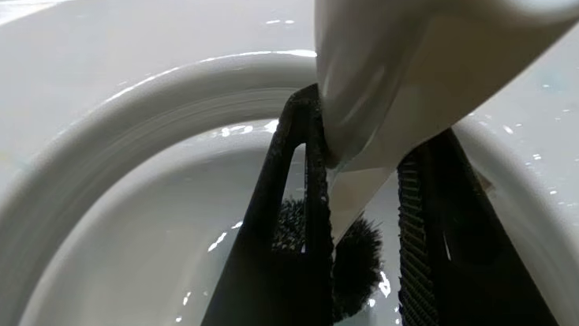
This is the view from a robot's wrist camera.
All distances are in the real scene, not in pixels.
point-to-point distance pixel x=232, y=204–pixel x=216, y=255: 1.8 inches
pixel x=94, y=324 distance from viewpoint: 11.8 inches
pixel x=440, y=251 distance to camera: 3.3 inches
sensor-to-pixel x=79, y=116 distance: 9.1 inches
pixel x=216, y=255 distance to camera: 13.0 inches
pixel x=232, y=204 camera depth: 11.9 inches
